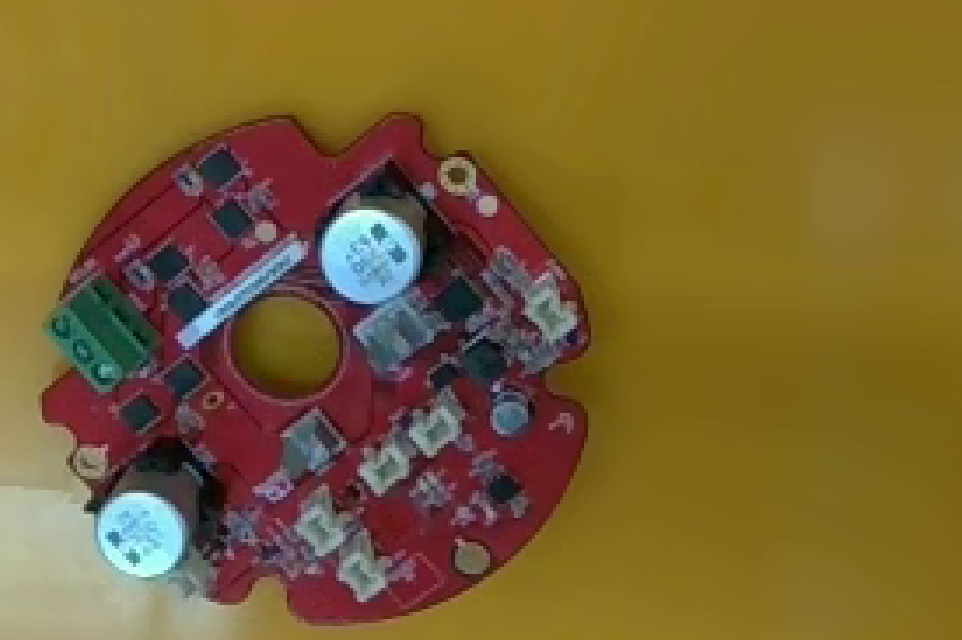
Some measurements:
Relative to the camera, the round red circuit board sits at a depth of 241 mm.
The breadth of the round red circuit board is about 82 mm.
